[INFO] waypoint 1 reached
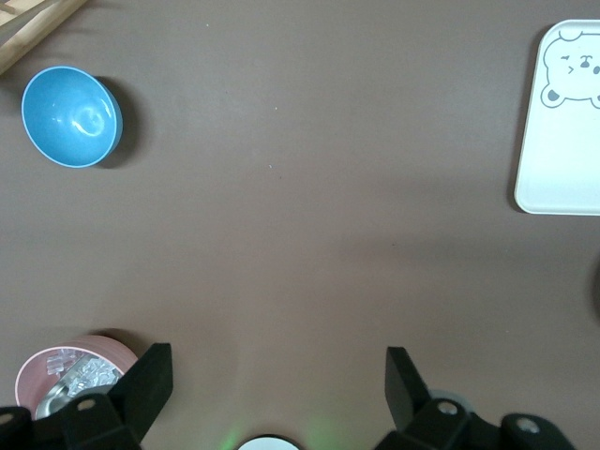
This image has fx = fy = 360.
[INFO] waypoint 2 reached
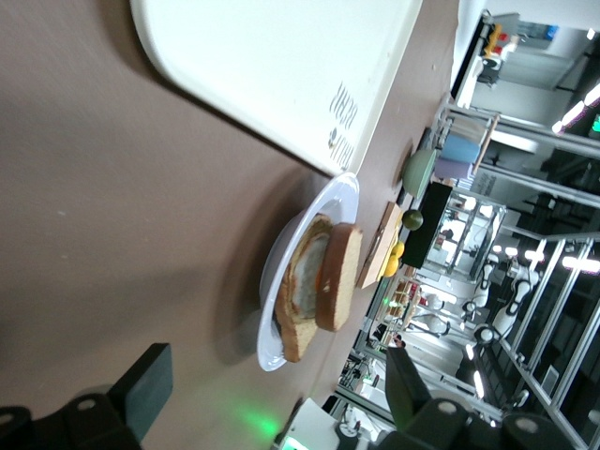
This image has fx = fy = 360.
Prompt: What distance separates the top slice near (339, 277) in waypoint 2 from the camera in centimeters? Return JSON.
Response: {"answer_cm": 32.6}

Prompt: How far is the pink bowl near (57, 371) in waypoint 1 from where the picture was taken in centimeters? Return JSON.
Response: {"answer_cm": 61.6}

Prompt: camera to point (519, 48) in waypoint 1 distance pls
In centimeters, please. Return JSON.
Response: {"answer_cm": 50.8}

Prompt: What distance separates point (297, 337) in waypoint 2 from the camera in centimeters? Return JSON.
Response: {"answer_cm": 38.3}

